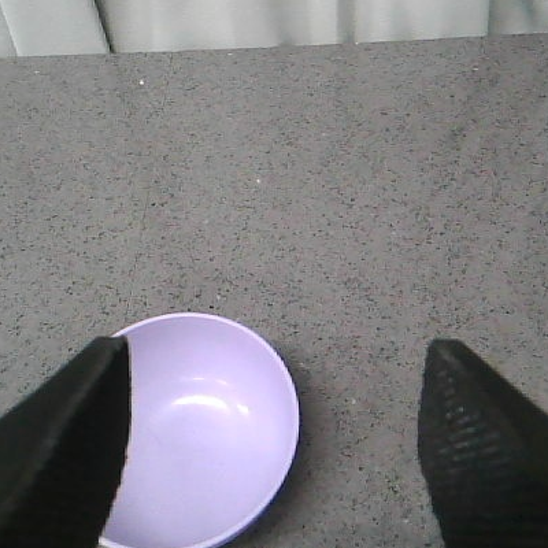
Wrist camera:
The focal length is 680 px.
The gap between the jaw tips and the lavender bowl is about 31.0 cm.
